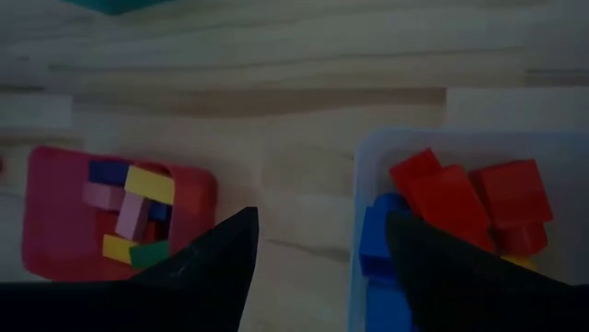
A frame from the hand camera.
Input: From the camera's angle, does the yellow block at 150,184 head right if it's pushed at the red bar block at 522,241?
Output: Yes
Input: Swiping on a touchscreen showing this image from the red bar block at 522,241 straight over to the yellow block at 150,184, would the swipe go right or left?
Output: Left
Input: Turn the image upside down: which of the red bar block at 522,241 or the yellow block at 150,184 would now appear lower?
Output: The yellow block
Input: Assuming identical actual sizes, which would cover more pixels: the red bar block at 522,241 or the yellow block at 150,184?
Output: The red bar block
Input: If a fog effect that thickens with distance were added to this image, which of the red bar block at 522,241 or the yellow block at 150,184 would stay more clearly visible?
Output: The red bar block
